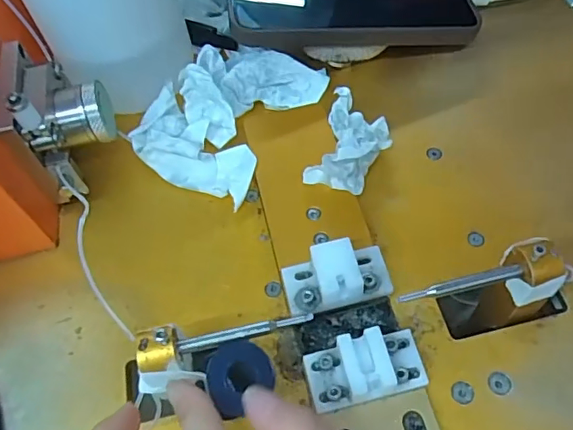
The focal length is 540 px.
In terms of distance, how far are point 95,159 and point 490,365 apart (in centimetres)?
24.9

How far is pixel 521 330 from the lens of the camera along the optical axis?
0.833ft

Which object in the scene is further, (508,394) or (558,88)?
(558,88)

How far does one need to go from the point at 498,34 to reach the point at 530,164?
0.111 metres

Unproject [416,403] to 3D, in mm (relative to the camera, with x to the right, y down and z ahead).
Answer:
(57, 82, 233)

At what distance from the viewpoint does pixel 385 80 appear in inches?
13.70

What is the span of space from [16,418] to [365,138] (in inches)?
8.70

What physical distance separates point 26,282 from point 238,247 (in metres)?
0.115

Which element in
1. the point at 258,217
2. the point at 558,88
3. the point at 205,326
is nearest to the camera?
the point at 205,326

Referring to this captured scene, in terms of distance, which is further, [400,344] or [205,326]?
[205,326]

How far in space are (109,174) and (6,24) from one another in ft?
0.320

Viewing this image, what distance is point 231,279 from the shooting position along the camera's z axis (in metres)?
0.282

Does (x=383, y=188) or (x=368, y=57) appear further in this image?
(x=368, y=57)

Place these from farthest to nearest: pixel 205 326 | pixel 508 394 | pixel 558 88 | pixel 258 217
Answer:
pixel 558 88, pixel 258 217, pixel 205 326, pixel 508 394

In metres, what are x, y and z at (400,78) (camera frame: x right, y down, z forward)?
(0.075, -0.089, 0.349)

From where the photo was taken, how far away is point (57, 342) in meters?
0.272

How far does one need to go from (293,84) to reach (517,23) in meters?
0.170

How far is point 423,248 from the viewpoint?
0.927 ft

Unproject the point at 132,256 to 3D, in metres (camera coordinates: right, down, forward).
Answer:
(-0.085, 0.023, 0.297)

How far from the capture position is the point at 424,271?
0.277m

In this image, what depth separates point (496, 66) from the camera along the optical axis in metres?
0.353

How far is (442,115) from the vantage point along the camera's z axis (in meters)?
0.329

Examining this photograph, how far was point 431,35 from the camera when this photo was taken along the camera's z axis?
335 mm
